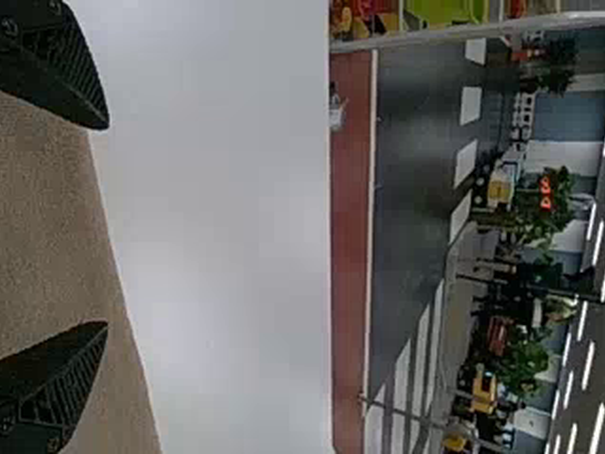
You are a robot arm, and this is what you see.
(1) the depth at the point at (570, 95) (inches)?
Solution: approx. 458.0 inches
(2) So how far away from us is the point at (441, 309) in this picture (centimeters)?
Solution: approx. 651.3 centimeters
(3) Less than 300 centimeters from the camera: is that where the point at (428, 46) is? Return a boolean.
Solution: false
